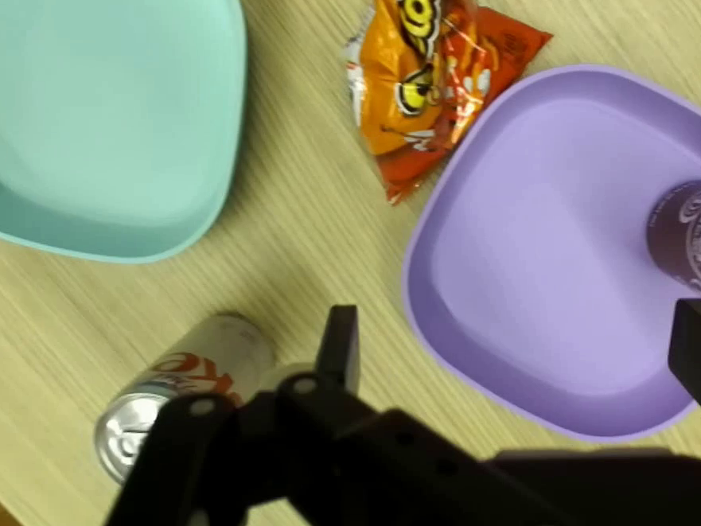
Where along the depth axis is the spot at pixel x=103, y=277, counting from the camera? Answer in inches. 14.8
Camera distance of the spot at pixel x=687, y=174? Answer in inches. 11.9
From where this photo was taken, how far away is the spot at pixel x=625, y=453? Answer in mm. 93
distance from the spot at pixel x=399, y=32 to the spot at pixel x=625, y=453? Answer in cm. 21.0
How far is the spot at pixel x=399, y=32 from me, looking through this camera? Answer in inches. 10.0
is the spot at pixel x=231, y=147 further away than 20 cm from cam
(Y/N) Y
